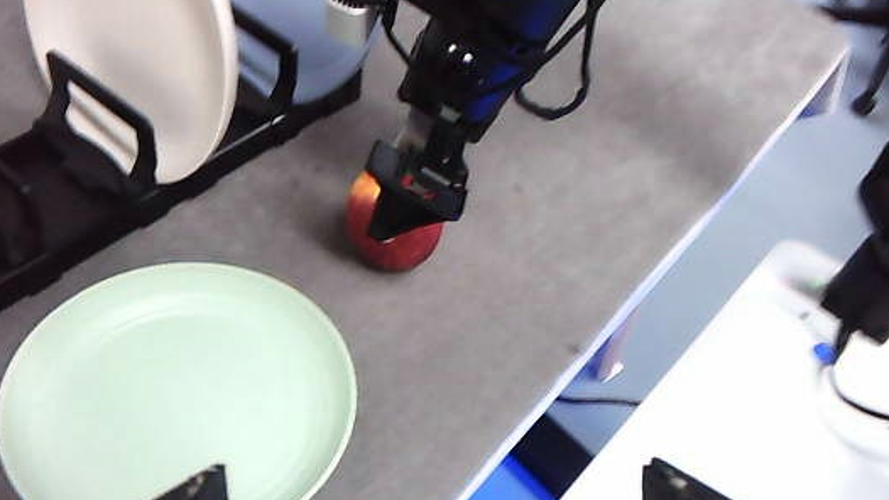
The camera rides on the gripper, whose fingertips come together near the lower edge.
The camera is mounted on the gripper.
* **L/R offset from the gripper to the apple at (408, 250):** Left: 2 centimeters
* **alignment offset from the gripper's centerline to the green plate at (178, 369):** Left: 16 centimeters; down: 12 centimeters
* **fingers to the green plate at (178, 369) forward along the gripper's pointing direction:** 33 centimeters
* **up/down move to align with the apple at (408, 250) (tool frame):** Down: 6 centimeters
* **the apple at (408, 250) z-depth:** 54 centimeters
